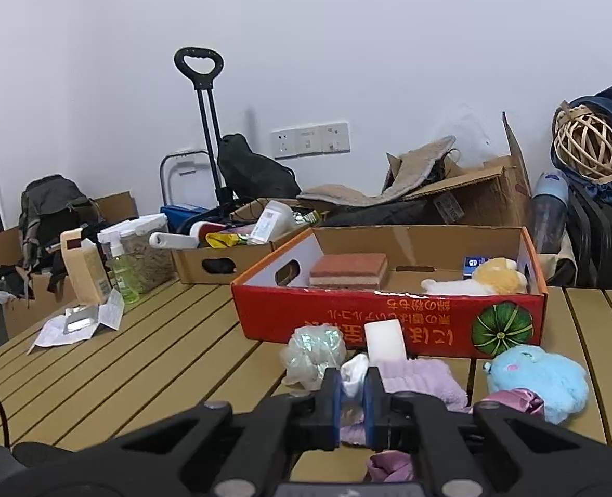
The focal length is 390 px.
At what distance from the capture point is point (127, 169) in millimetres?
1517

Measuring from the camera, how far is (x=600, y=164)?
66.3 centimetres

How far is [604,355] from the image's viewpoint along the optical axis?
0.29 metres

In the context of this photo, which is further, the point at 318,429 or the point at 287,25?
the point at 287,25

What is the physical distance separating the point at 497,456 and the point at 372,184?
1.09 meters

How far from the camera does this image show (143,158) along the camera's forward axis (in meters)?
1.46

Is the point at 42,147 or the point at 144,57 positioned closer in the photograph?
the point at 144,57

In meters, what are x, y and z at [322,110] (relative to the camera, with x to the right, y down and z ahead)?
(0.041, -0.416, 1.115)

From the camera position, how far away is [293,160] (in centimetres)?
120.5

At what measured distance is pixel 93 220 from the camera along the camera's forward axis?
153.3cm

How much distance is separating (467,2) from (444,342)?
3.138 feet

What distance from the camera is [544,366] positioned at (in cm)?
24.7

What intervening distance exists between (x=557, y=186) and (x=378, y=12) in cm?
71.8

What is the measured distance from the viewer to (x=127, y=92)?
4.587ft

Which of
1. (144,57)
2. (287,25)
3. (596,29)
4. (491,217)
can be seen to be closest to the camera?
(491,217)

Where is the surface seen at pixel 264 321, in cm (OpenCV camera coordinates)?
(-4.7, 8.0, 42.6)

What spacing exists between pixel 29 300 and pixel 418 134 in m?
1.41
